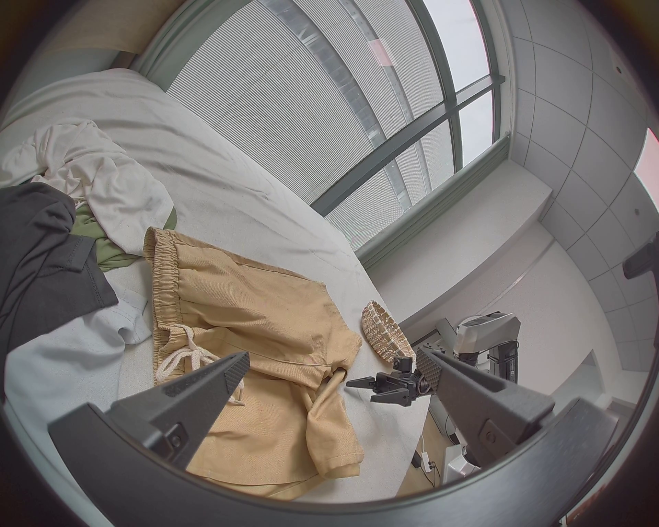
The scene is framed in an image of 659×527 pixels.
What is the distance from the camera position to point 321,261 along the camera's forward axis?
71.6 centimetres

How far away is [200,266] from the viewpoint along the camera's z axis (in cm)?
19.3

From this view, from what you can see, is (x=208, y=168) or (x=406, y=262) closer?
(x=208, y=168)

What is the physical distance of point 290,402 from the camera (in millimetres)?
223

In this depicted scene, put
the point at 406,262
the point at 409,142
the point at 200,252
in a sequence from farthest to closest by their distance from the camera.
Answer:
the point at 406,262
the point at 409,142
the point at 200,252

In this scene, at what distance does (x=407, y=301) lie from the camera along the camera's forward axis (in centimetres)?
200.0

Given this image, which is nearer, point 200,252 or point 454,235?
point 200,252

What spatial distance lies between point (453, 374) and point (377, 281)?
2.27 m

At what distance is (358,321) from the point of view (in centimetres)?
62.1

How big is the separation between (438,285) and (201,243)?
218.5 centimetres

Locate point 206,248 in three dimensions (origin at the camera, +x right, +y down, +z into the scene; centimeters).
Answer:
(-18.5, -2.2, 23.6)

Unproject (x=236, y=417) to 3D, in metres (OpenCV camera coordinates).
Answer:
(-0.105, 0.174, 0.148)

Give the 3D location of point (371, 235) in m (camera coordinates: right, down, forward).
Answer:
(0.486, -0.331, 2.012)

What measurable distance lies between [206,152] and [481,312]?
9.808ft

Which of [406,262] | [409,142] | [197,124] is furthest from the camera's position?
[406,262]

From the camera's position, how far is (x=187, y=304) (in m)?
0.16

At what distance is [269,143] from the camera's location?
38.31 inches

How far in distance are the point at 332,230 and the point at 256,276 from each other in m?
1.09

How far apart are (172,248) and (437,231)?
2385mm

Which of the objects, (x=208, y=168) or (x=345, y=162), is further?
(x=345, y=162)

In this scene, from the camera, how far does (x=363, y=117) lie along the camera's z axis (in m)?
1.04

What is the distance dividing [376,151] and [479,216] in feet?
5.02

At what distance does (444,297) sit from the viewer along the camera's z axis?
1901 mm
